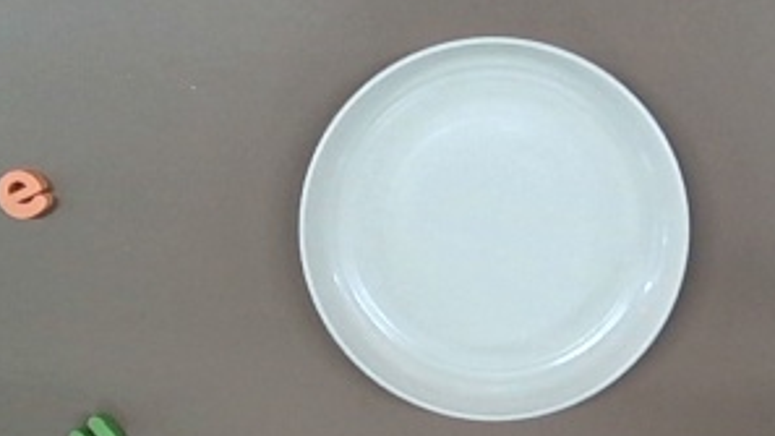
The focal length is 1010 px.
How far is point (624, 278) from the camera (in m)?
0.533
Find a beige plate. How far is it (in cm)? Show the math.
Pixel: (494, 231)
Edges: (298, 229), (690, 229)
Span in the image = 690 - 298 = 392 px
True span: about 20.0 cm
Depth = focal length * true span / span in the image = 1010 * 20.0 / 392 = 51.5 cm
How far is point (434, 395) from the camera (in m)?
0.543
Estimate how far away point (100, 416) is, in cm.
55.7
